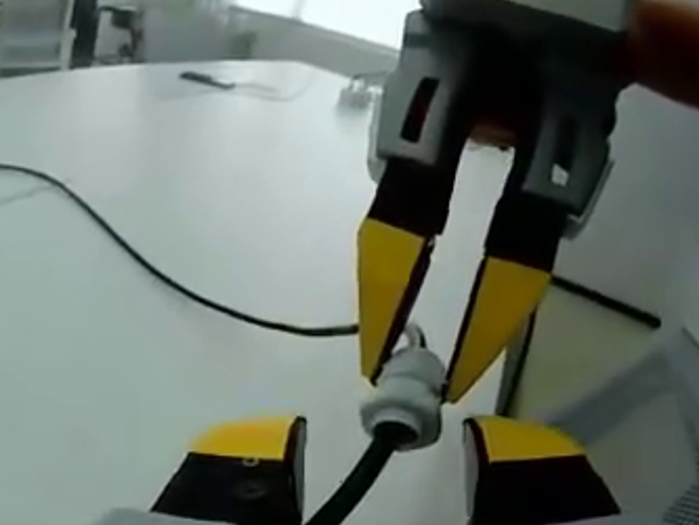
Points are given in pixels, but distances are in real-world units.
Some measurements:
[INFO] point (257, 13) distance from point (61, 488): 294.1 cm
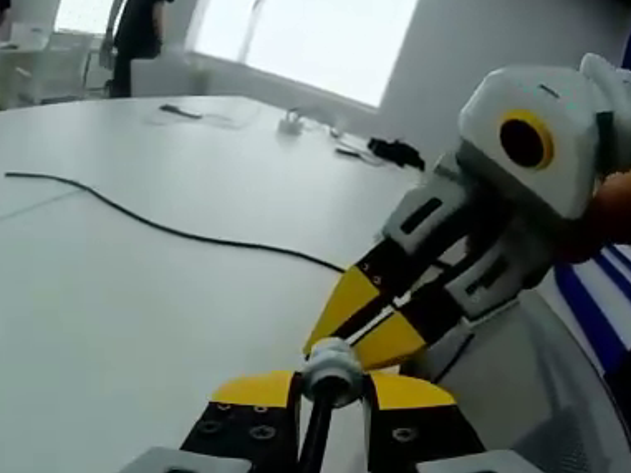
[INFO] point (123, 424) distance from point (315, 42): 262.1 cm
